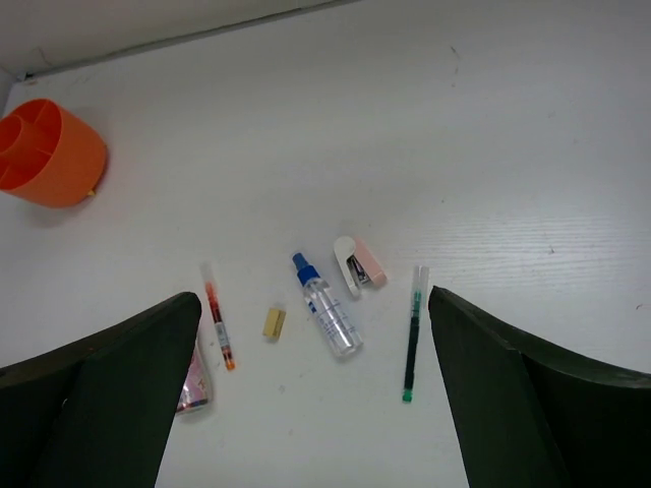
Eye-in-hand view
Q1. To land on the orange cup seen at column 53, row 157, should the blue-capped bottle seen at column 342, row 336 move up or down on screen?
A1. up

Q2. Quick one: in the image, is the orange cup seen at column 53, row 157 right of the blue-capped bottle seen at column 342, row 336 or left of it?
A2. left

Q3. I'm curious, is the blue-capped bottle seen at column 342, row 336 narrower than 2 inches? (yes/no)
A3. yes

